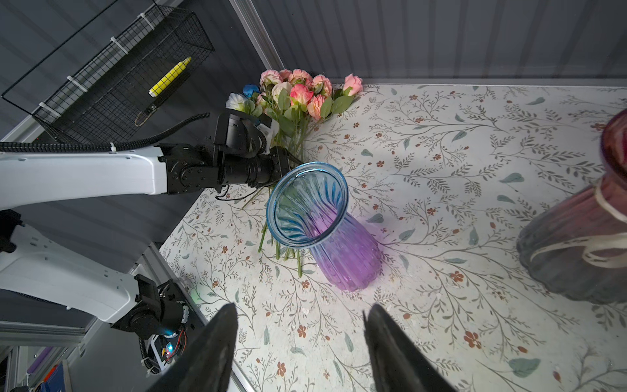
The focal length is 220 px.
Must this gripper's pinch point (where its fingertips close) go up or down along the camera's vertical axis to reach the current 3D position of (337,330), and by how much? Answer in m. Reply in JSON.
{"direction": "down", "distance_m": 0.166}

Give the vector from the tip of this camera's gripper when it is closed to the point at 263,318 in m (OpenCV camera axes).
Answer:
(-0.075, 0.181, 0.334)

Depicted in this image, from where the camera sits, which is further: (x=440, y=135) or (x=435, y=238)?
(x=440, y=135)

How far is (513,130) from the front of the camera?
0.399m

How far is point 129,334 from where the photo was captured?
0.557 m

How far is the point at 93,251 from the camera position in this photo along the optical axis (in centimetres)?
61.4

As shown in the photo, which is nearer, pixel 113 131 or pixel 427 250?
pixel 427 250

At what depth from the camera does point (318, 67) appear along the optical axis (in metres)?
0.763

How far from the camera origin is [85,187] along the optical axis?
0.884 ft

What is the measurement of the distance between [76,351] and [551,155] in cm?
116.4

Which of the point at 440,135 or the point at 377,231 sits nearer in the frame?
the point at 377,231

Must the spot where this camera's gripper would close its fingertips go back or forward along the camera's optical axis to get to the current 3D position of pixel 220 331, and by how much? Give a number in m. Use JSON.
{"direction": "back", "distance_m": 0.018}

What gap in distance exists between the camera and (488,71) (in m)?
0.488

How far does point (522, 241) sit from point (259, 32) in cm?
86.6

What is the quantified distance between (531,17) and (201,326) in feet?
2.751

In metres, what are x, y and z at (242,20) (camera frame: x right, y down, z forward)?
(-0.196, -0.527, 0.724)

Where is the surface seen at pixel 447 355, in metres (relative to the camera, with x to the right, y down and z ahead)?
(0.195, 0.206, 0.293)

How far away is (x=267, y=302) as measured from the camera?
44.2 centimetres

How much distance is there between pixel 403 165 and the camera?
46.1 cm

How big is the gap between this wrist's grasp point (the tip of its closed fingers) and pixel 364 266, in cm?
25.6

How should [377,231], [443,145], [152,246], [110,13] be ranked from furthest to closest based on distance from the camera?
[152,246] → [110,13] → [443,145] → [377,231]

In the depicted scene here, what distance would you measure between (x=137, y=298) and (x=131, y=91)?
46.6 cm

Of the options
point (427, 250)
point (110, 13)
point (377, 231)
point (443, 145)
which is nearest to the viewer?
point (427, 250)

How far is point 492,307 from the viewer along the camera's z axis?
298 millimetres

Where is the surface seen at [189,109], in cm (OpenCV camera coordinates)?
(-35.1, -23.9, 69.1)

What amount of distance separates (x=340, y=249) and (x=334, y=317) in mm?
164
